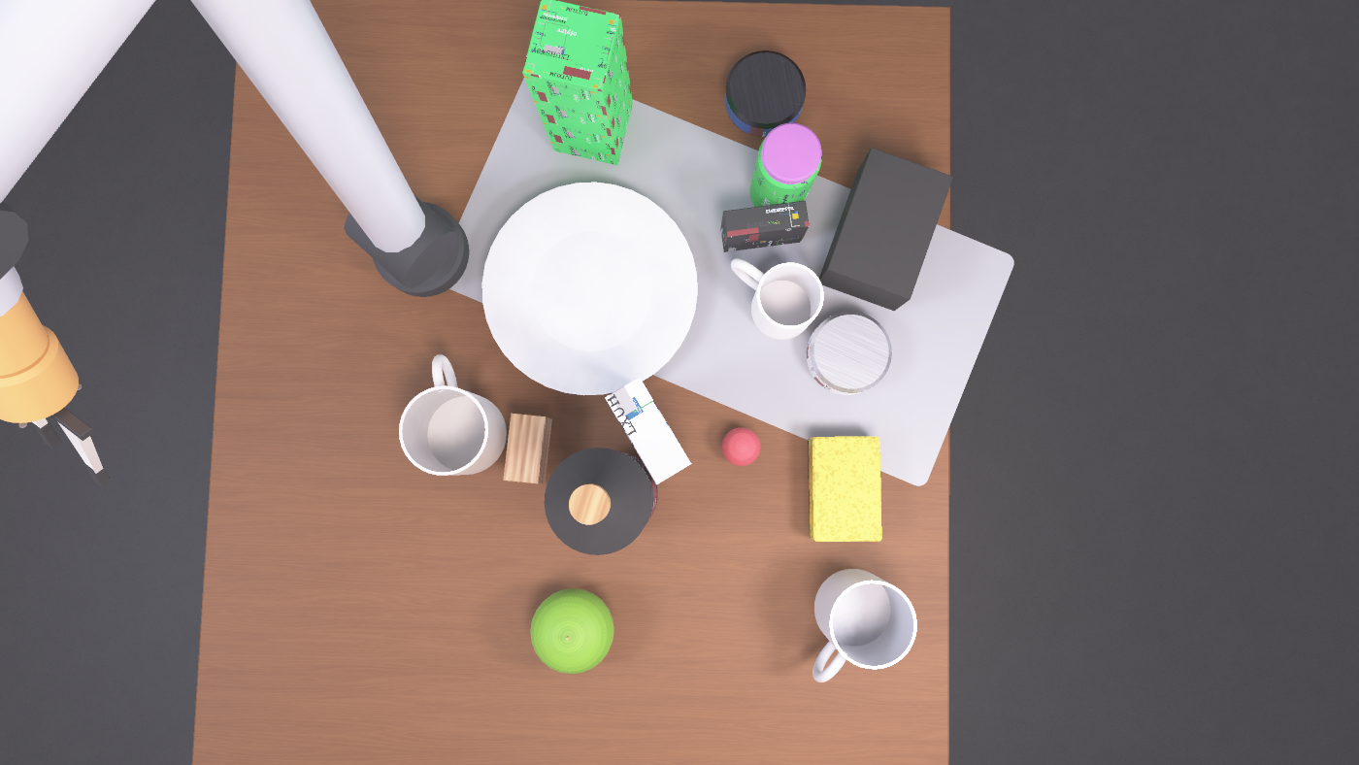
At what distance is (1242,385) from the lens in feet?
6.444

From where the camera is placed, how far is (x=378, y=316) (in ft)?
3.554

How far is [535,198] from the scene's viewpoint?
1.068 m

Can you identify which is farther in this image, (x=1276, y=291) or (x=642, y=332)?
(x=1276, y=291)

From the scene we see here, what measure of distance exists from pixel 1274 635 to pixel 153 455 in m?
2.167

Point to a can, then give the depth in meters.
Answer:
(848, 352), 1.042 meters

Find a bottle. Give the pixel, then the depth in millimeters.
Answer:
(600,500), 757 millimeters

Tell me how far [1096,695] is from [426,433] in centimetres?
145.6

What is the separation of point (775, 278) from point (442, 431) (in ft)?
1.262

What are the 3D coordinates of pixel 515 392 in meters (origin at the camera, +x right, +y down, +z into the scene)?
(-0.173, 0.011, 1.076)

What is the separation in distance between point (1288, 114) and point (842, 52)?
1379 mm

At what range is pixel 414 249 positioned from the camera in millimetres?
960

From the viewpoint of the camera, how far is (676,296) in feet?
3.506

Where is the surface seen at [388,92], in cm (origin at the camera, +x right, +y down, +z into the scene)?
(-31.6, -31.5, 110.4)

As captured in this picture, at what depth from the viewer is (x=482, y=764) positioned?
1.044m

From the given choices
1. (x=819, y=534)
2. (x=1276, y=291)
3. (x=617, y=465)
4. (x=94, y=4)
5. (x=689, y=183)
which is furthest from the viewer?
(x=1276, y=291)

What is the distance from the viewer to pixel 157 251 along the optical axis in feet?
6.536

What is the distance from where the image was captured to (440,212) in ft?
3.465

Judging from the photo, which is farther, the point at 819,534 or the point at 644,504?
the point at 819,534
